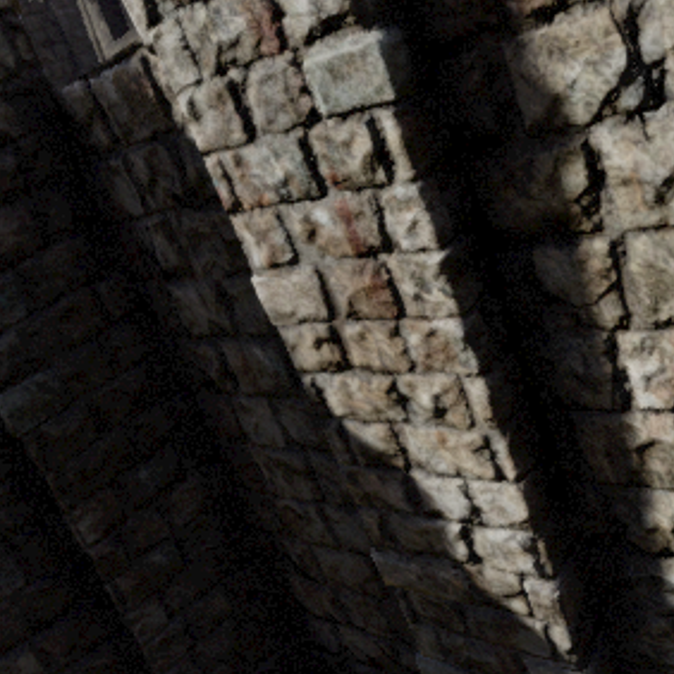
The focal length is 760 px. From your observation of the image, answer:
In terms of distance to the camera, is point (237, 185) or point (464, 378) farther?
point (237, 185)

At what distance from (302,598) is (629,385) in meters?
4.08

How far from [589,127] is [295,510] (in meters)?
3.89

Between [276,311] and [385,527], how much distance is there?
156 centimetres

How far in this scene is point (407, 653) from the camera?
6.14m

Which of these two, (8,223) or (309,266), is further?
(8,223)

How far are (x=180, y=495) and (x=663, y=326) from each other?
423 cm

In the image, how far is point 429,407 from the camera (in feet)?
13.3

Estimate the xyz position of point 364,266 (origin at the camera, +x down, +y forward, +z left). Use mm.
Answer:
(-336, 3855, -146)

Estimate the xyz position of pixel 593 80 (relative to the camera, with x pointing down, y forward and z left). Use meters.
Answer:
(-1.03, 3.18, -1.05)

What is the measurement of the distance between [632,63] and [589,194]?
1.86ft

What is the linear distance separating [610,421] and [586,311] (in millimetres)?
632

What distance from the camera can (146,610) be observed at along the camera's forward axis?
6265 millimetres

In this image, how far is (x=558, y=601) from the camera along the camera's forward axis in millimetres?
4144

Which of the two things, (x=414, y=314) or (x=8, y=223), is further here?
(x=8, y=223)

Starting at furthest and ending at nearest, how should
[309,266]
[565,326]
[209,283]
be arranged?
[209,283], [309,266], [565,326]

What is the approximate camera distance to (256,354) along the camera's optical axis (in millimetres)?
5396

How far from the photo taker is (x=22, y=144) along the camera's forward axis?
5429 mm

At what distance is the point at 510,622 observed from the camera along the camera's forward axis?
14.8 feet

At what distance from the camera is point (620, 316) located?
11.8 ft

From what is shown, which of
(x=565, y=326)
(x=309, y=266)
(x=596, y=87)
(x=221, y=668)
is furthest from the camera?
(x=221, y=668)

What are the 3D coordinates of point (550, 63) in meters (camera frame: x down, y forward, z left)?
(-1.12, 3.26, -0.90)

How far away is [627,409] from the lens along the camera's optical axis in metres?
3.81
